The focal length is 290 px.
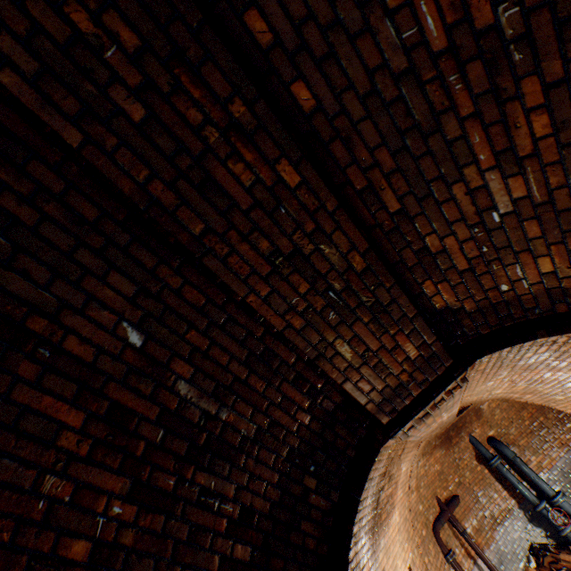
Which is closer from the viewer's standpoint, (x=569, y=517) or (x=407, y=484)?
(x=407, y=484)

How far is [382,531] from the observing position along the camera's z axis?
3730 millimetres

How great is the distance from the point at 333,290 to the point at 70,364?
149cm

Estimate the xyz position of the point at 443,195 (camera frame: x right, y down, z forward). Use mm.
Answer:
(1003, -568, 1809)

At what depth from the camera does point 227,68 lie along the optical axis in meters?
1.32

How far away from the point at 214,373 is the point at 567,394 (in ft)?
19.8

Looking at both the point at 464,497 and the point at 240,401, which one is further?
the point at 464,497

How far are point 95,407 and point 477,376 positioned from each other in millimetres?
3949

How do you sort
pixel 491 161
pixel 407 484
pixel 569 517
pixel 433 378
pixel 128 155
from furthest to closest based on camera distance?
pixel 569 517 → pixel 407 484 → pixel 433 378 → pixel 491 161 → pixel 128 155

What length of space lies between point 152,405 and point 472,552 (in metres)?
10.1

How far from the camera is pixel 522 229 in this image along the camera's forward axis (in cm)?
190

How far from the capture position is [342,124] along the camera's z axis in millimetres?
1583

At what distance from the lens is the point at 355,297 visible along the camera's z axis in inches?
76.4

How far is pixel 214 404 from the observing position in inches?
71.6

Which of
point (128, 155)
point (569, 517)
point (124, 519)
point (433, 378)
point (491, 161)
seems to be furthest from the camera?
point (569, 517)

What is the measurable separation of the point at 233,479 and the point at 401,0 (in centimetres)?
278

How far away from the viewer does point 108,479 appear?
4.76 feet

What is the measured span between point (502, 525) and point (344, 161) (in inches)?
453

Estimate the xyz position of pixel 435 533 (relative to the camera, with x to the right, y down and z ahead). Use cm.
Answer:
(368, 608, 699)

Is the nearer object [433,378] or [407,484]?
[433,378]

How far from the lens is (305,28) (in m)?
1.36

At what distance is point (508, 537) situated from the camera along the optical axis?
792cm

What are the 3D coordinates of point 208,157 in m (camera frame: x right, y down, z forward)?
(-0.38, -0.63, 1.42)
